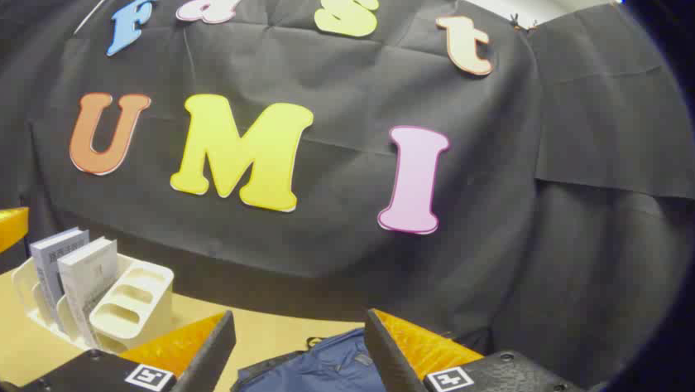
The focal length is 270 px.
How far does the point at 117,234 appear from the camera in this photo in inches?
22.65

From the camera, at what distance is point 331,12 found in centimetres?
69.5

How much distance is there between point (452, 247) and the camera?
67.7 centimetres

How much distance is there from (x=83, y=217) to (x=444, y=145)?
1115mm

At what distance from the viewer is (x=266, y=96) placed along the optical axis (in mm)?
654

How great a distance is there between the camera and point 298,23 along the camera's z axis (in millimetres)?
677

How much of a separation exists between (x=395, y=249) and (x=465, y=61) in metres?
0.720

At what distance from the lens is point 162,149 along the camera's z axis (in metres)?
0.609

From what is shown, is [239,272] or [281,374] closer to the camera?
[281,374]

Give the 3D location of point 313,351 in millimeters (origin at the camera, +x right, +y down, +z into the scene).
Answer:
(-53, 354, 462)

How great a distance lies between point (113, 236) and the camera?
22.54 inches

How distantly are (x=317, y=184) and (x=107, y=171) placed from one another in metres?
0.630

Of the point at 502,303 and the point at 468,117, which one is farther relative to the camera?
the point at 468,117

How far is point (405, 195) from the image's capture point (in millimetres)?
676

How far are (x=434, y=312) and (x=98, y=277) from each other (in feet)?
2.643

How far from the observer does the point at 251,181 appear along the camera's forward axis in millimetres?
643

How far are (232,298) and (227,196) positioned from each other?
322mm

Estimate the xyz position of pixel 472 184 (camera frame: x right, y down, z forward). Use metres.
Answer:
(0.345, -0.042, 0.696)

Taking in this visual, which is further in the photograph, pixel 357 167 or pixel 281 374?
pixel 357 167

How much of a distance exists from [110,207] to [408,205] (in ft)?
2.776

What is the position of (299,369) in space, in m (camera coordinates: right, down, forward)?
(-0.074, 0.365, 0.406)
